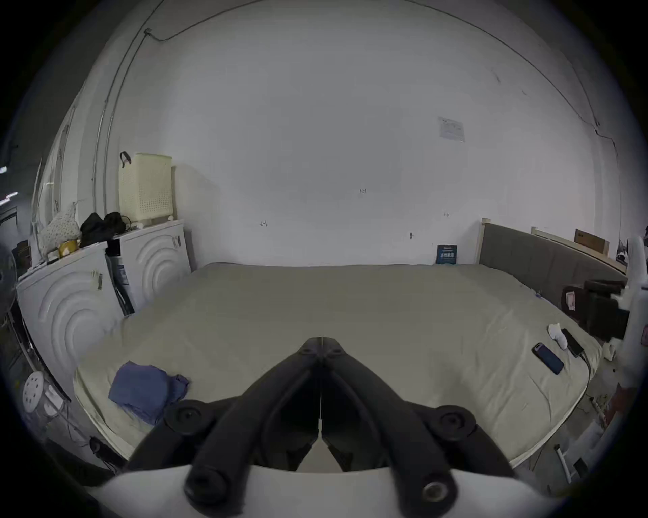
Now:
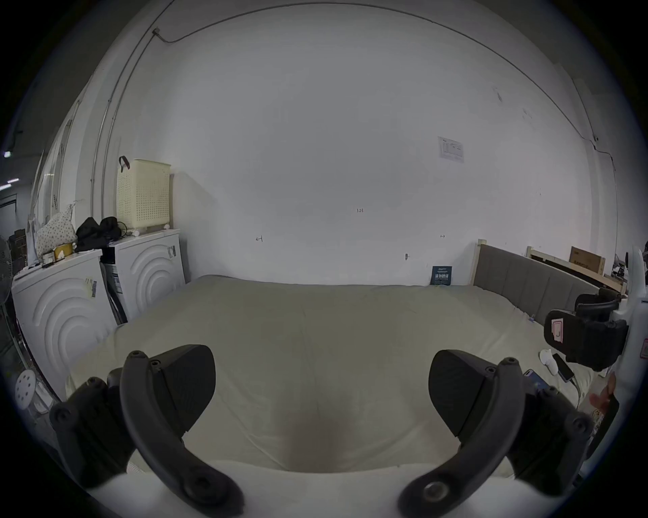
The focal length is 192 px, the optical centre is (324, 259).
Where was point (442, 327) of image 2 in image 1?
[450, 302]
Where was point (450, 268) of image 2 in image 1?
[455, 247]
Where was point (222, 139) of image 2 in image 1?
[223, 128]
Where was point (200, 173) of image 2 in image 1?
[202, 163]
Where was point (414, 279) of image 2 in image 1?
[419, 258]
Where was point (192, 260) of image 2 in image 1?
[197, 249]
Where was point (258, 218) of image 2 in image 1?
[261, 203]
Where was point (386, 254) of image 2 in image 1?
[390, 234]
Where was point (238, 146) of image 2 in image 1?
[238, 134]
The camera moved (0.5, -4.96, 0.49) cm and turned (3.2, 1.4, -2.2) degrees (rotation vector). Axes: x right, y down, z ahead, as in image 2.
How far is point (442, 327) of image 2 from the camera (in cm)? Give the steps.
In image 1: (450, 302)
Lens distortion: too large to triangulate
Estimated depth ≈ 68.5 cm
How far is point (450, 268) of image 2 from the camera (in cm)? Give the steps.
In image 1: (455, 247)
Lens distortion: too large to triangulate
Estimated depth ≈ 123.1 cm
